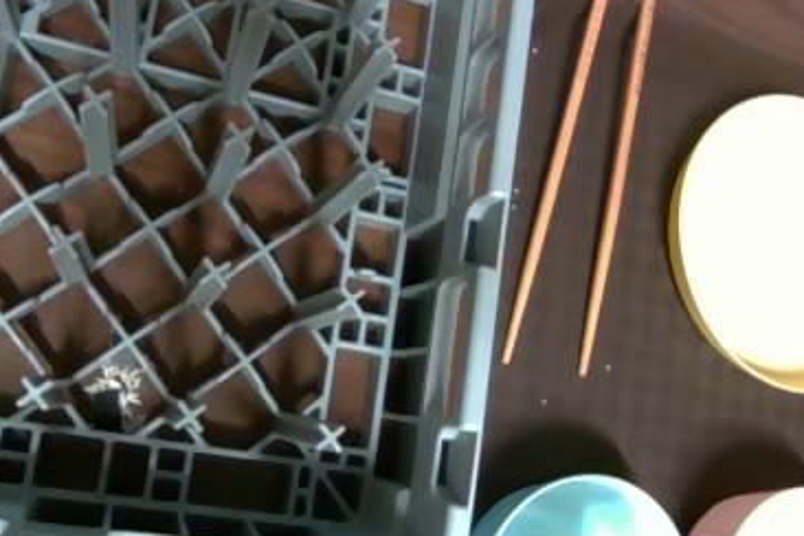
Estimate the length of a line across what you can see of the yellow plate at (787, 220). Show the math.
Physical span ≈ 18.2 cm
Opposite edges: (790, 97), (790, 389)
Span in pixels = 389 − 97 = 292 px
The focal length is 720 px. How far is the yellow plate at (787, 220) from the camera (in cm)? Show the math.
Depth = focal length × physical span / span in pixels = 720 × 18.2 / 292 = 44.9 cm
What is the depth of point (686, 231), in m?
0.42
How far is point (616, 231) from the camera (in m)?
0.42
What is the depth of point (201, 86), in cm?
34.8
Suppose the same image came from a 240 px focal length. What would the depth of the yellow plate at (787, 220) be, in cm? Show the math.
Depth = focal length × physical span / span in pixels = 240 × 18.2 / 292 = 15.0 cm
